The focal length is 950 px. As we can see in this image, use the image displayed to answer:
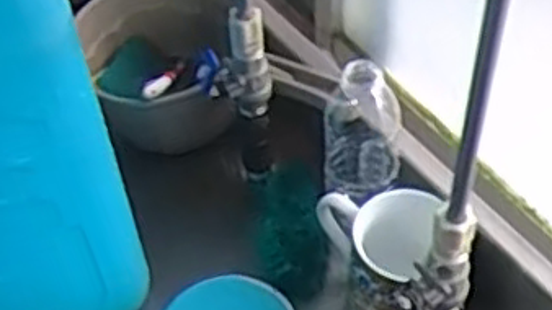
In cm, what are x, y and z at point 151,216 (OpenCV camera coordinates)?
(-11.7, 5.7, 89.2)

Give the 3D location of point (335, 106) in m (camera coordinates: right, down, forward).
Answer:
(0.048, -0.039, 0.767)

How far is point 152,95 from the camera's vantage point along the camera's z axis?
2.768 ft

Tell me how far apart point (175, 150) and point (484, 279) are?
314mm

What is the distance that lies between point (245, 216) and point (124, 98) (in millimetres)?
151

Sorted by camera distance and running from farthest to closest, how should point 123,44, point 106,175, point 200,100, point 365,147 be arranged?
point 123,44 → point 200,100 → point 365,147 → point 106,175

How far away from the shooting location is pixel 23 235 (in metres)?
0.627

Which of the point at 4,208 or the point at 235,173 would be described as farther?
the point at 235,173

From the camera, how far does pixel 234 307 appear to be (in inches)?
30.06

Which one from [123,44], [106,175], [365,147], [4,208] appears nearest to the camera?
[4,208]

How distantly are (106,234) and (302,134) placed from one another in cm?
38.8

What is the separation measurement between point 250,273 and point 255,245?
0.093ft

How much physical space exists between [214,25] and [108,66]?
11.5 cm

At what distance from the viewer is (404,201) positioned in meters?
0.774

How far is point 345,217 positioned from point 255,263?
98 millimetres

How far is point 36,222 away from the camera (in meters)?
0.630

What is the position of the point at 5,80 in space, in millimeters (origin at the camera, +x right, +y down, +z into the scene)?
(-159, -44, 561)

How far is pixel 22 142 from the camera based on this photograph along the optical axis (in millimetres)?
583

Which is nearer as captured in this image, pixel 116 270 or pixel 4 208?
pixel 4 208

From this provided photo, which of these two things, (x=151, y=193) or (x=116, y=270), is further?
(x=151, y=193)

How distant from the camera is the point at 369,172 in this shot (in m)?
0.765

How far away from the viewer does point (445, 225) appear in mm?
626

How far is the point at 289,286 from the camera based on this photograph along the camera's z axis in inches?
31.99
